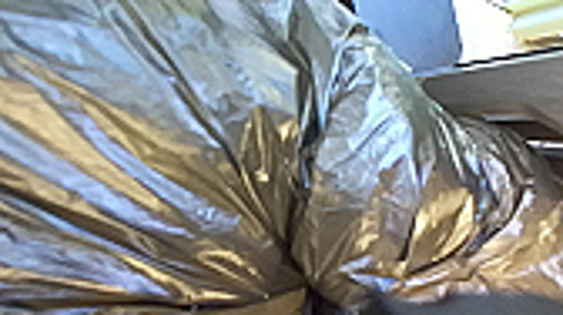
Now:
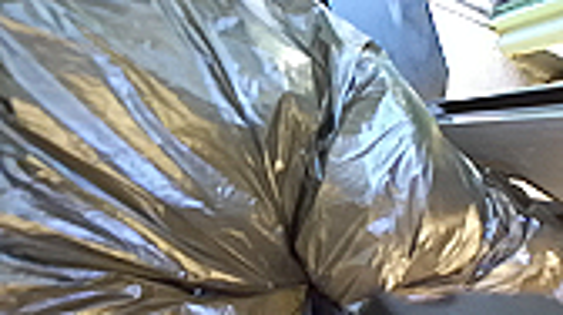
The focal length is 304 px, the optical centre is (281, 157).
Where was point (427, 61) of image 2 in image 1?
[433, 32]
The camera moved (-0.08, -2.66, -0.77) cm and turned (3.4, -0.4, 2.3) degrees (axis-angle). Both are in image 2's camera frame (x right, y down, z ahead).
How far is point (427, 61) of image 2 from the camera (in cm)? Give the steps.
In image 1: (433, 32)
Lens distortion: small
With the camera's turn undone = (433, 32) rotated by (-3.4, 0.4, -2.3) degrees = (427, 46)
Disparity in y = 46 - 61 = -15 px
Pixels from centre = 46 - 157 = -111 px
Depth = (focal length * move down - pixels from centre * move ahead) / disparity = (304 * (-2.66) - (-111) * (-0.77)) / (-15) = (-808.64 - 85.47) / (-15) = -894.11 / (-15) = 59.6 cm
